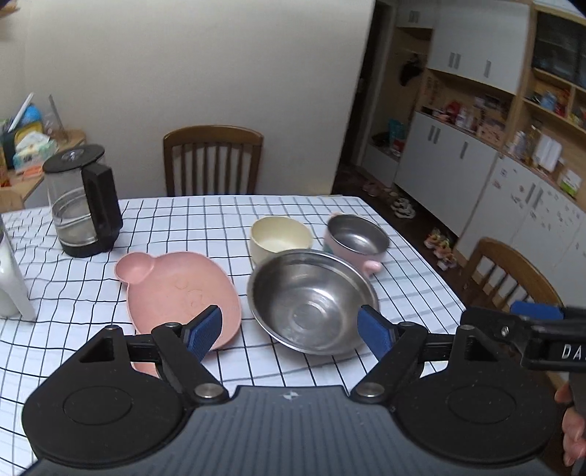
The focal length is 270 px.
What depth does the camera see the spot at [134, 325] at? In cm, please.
30.1 cm.

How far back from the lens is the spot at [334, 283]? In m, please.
0.441 m.

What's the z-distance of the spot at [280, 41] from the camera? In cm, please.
96.4 cm.

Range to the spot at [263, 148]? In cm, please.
126.7 cm.

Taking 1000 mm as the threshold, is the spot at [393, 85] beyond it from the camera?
Yes.

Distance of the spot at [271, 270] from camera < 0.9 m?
Yes.

